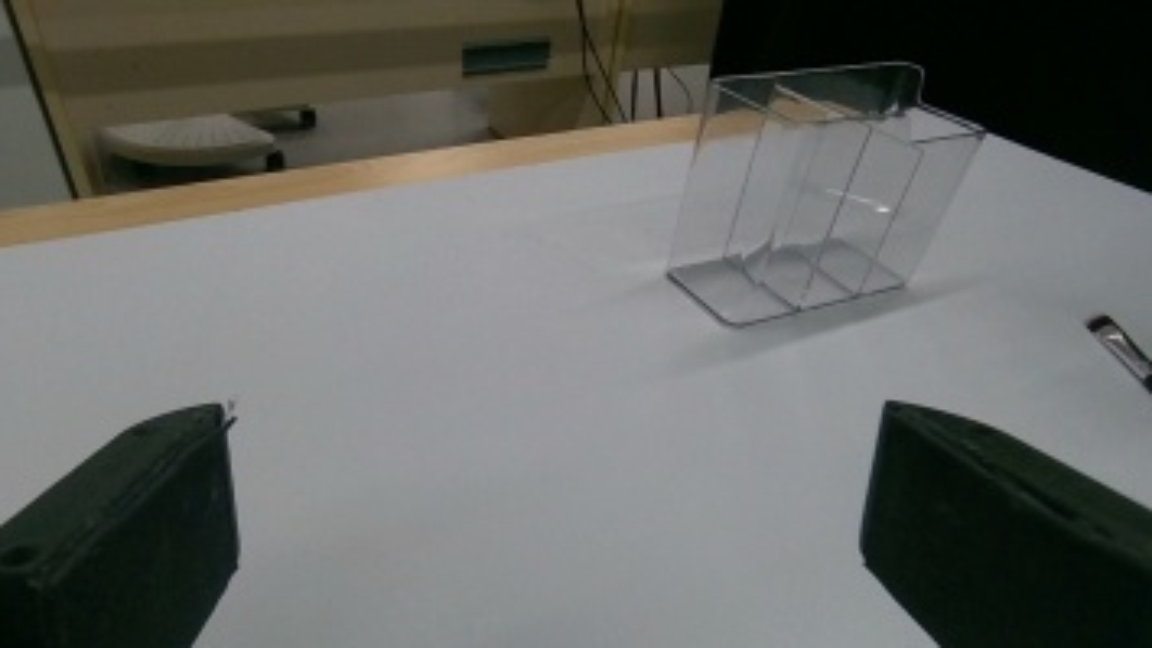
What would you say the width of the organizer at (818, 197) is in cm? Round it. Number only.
13
